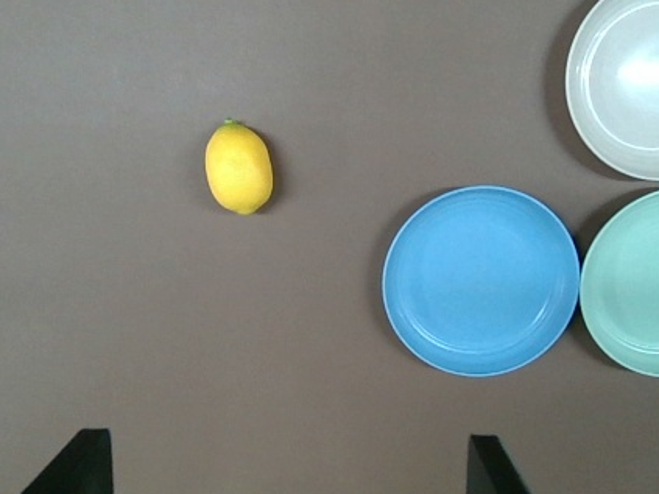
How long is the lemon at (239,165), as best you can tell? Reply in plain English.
Best guess, 9 centimetres.
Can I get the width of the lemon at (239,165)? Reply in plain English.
About 6 centimetres.
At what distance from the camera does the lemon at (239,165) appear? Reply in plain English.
Close to 56 centimetres.
